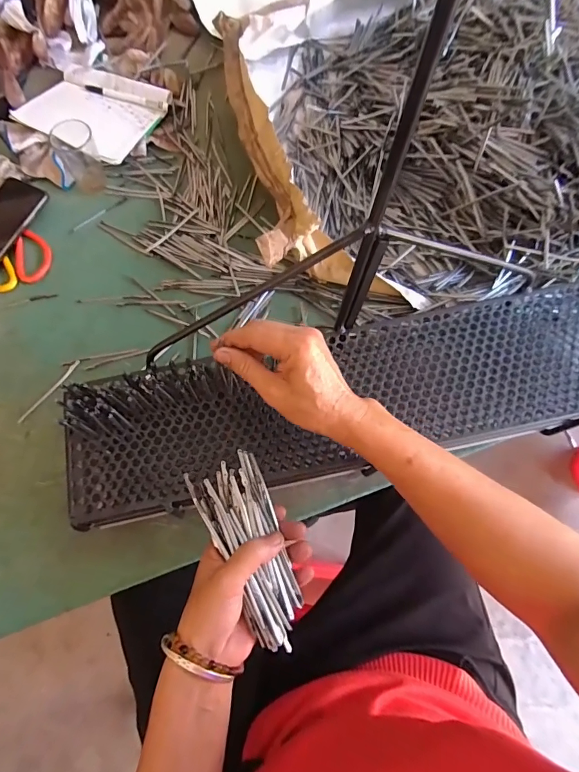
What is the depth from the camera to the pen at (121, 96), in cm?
64.3
